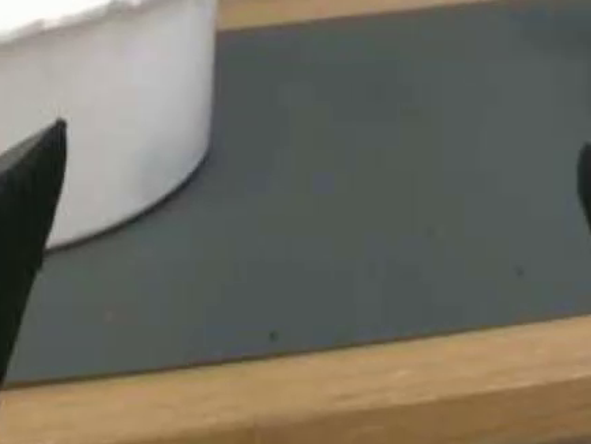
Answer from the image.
Q1. how far away is the point at <483, 336> from the camera in this shot
Tell me briefly.
A1. 264 mm or so.

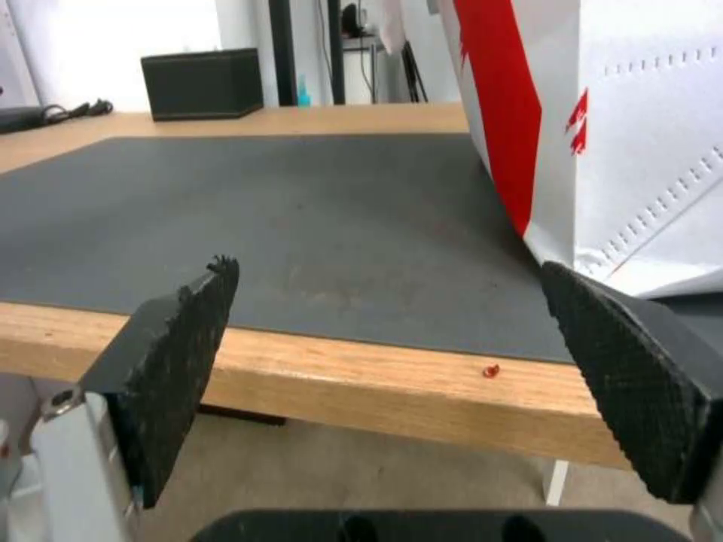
Q2. how far away is the point at <611, 131> from the camera in this shot
Tell me briefly.
A2. 178 mm or so.

